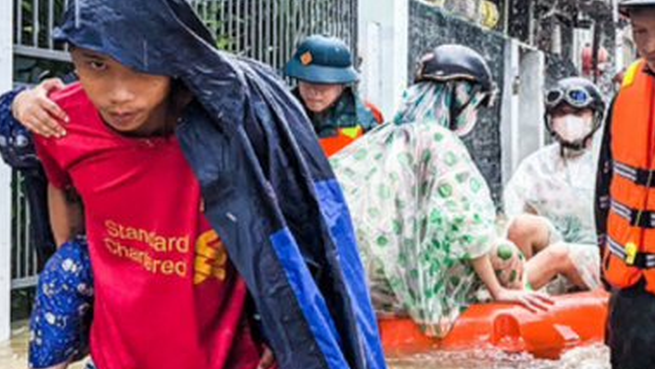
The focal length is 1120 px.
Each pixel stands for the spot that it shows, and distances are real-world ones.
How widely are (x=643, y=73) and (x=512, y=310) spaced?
60.4 inches

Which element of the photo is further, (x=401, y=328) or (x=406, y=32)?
(x=406, y=32)

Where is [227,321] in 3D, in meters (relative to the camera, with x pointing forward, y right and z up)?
(2.51, -0.22, -0.31)

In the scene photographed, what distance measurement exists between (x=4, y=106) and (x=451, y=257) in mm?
2859

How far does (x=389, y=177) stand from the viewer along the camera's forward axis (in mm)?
5142

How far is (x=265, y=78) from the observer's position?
8.20 feet

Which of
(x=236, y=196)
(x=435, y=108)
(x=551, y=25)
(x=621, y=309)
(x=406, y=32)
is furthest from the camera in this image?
(x=551, y=25)

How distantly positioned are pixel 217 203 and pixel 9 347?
3175 mm

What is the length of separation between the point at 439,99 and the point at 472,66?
0.69ft

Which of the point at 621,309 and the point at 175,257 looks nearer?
the point at 175,257

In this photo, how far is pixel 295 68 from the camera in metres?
6.42

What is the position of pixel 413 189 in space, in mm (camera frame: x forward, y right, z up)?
(5149, 394, -24)

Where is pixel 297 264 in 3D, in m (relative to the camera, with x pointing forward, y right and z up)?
(2.28, -0.06, -0.16)

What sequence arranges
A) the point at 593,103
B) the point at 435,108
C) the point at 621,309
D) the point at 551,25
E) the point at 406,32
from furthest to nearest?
the point at 551,25 → the point at 406,32 → the point at 593,103 → the point at 435,108 → the point at 621,309

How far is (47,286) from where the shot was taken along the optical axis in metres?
2.69

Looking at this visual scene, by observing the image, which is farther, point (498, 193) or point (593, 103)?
point (498, 193)

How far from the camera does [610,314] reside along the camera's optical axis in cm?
420

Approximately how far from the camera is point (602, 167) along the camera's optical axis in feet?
14.2

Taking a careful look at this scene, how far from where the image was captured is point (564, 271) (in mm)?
5876

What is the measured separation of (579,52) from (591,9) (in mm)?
2565

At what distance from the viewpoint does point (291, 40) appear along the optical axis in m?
8.94

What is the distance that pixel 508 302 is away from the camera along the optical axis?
5320 mm

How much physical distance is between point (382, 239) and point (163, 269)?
9.10 feet
